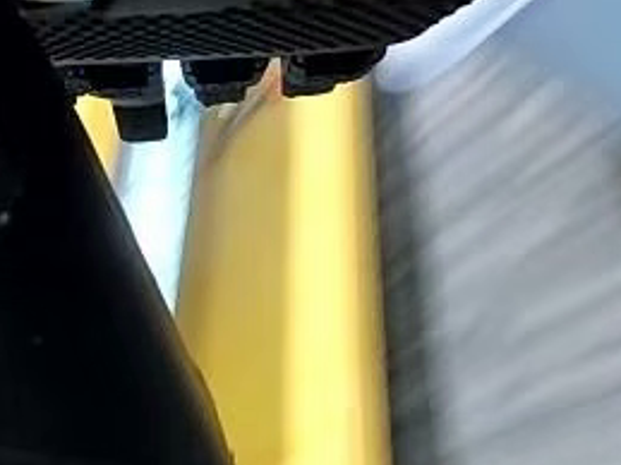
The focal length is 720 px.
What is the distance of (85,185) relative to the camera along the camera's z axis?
0.065m

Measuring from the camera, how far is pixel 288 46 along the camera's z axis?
84 millimetres

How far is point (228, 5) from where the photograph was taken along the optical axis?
70 millimetres

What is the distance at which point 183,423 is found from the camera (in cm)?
7.5

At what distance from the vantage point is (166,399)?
7.3cm

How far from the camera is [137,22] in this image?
0.071 meters

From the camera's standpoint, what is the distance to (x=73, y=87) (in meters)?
0.095

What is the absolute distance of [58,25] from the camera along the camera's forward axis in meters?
0.066
